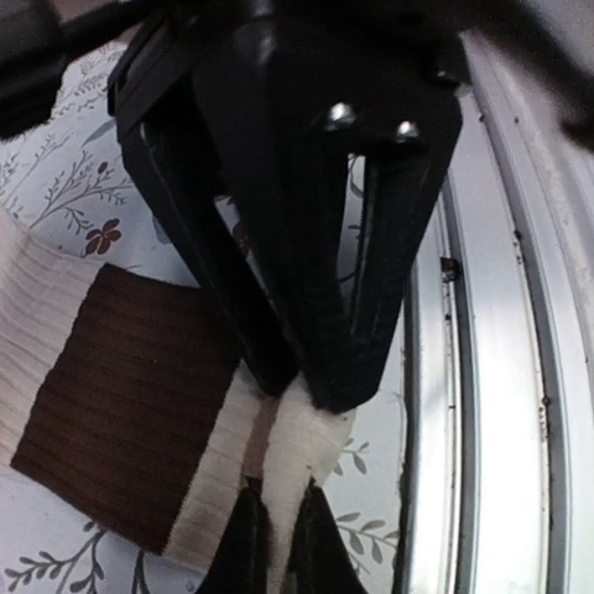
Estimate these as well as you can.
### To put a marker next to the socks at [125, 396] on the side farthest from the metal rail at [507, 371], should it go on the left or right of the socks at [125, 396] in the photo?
left

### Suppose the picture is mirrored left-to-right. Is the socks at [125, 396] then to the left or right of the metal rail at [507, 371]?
right

